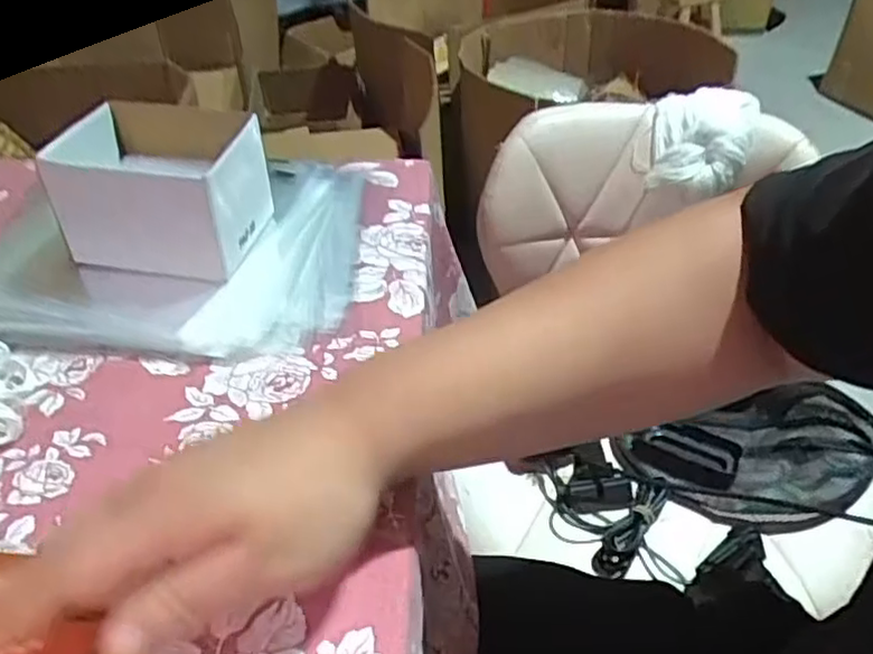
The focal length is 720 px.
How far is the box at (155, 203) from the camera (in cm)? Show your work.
Edge pixels: (43, 186), (271, 186)
Actual size: about 15.9 cm
Size in pixels = 271 - 43 = 228 px
Depth = focal length * actual size / size in pixels = 720 * 15.9 / 228 = 50.2 cm
